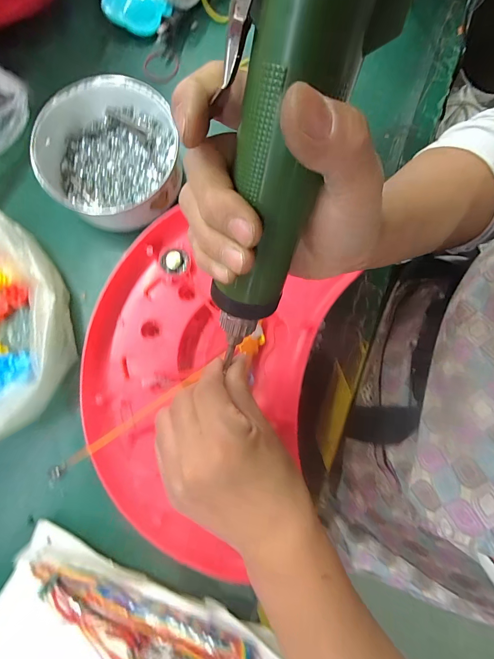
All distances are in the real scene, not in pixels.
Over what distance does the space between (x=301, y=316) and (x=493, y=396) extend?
0.151 meters

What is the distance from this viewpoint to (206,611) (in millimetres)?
294

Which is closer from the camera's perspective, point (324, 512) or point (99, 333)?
point (99, 333)

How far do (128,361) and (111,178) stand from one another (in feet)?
0.681

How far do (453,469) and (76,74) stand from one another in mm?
584

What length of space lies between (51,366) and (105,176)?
21.4 cm

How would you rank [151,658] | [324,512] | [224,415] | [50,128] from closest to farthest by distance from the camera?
[224,415]
[151,658]
[50,128]
[324,512]

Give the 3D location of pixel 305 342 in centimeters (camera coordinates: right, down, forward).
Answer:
(5.4, 1.1, 29.2)

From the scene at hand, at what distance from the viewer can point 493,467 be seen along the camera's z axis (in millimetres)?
169

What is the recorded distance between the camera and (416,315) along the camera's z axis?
298 mm

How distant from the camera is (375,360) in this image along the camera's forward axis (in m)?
0.323

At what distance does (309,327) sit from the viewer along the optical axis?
290 mm

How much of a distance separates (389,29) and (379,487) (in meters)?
0.323

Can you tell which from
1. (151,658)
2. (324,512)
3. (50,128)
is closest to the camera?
(151,658)

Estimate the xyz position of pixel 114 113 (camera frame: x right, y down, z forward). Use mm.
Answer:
(-146, -239, 323)

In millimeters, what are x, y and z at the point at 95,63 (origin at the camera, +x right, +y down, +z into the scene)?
(-201, -353, 385)

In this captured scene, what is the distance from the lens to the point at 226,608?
29.7 cm

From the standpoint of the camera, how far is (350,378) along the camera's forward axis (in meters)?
0.328

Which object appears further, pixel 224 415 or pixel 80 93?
pixel 80 93

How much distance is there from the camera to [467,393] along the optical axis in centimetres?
18.9

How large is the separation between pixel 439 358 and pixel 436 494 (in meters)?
0.087

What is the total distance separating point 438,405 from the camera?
0.699ft
